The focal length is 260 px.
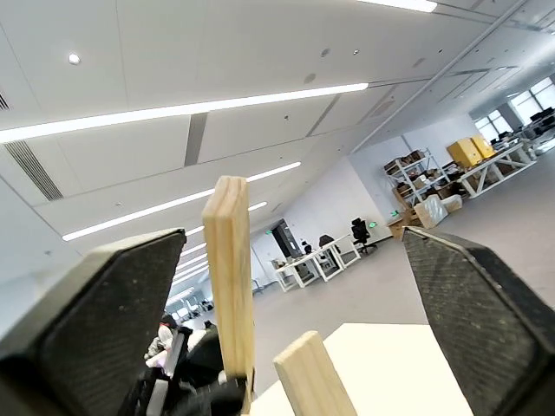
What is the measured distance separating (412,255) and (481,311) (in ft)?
0.11

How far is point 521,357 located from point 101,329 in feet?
0.28

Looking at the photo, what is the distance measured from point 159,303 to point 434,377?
1.665 ft

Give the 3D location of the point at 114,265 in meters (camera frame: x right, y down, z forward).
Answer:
(-0.041, 0.011, 0.062)

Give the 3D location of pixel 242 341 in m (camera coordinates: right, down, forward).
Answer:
(-0.022, 0.059, 0.129)

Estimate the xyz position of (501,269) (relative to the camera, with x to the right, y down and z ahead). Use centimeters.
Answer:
(4.9, 1.1, 6.0)

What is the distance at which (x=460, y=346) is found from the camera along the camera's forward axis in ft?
0.22

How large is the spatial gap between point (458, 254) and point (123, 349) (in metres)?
0.09

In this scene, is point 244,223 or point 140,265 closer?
point 140,265

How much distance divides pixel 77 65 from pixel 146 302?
228.9 centimetres

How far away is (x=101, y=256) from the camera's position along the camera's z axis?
0.205 feet

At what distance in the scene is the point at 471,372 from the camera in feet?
0.21

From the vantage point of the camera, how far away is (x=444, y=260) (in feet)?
0.24

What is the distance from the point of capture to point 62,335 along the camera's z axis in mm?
48

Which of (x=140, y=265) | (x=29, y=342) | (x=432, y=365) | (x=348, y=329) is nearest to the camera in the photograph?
(x=29, y=342)

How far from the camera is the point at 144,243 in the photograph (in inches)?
2.89

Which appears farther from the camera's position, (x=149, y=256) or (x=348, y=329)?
(x=348, y=329)

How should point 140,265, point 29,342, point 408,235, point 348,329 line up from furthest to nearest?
1. point 348,329
2. point 408,235
3. point 140,265
4. point 29,342

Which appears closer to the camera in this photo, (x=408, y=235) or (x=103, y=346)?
(x=103, y=346)

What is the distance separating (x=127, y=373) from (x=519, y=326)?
0.09 meters

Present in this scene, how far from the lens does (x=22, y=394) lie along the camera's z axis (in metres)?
0.04

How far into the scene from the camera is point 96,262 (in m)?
0.06

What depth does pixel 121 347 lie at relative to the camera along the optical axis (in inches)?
2.51
